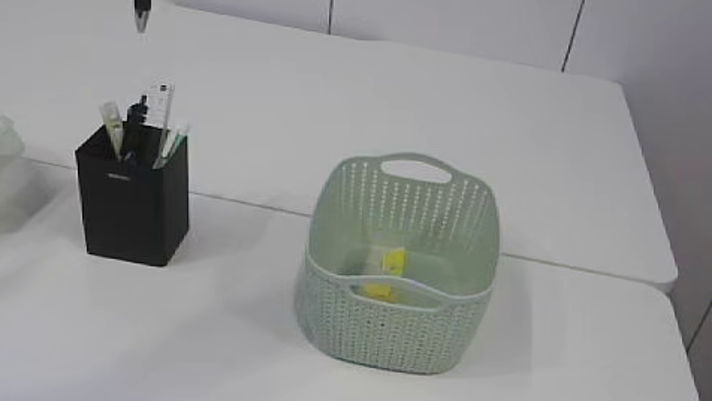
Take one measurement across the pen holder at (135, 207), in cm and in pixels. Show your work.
Real size ≈ 9.3 cm
Edge pixels: (81, 196), (187, 196)
Apparent size = 187 − 81 = 106 px
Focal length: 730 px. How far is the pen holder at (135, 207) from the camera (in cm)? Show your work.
Depth = focal length × real size / apparent size = 730 × 9.3 / 106 = 64.0 cm
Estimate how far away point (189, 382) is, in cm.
56.4
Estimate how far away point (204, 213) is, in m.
0.757
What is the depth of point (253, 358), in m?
0.594
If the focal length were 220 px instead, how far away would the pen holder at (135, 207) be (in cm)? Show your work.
Depth = focal length × real size / apparent size = 220 × 9.3 / 106 = 19.3 cm
